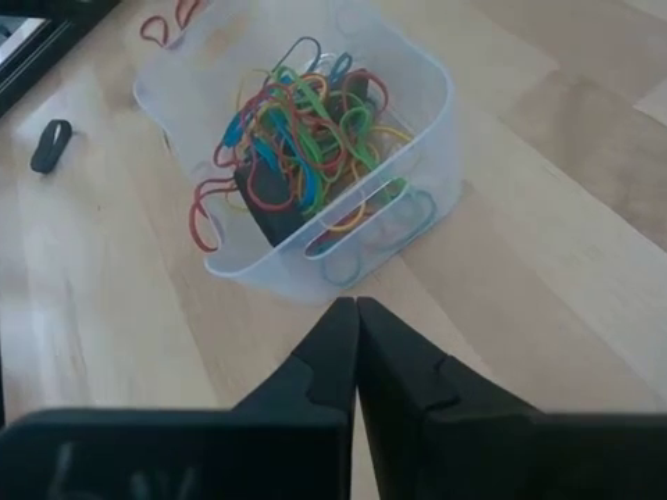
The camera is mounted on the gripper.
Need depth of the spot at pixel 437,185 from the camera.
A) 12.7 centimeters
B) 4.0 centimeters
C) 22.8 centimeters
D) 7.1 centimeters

C) 22.8 centimeters

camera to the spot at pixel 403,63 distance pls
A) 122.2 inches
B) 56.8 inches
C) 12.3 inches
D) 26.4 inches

C) 12.3 inches

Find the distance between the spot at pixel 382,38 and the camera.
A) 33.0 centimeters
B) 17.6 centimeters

A) 33.0 centimeters

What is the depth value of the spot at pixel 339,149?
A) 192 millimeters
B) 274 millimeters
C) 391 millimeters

B) 274 millimeters

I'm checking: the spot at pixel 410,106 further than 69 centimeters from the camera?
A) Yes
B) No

B) No

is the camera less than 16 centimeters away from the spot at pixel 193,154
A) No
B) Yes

A) No

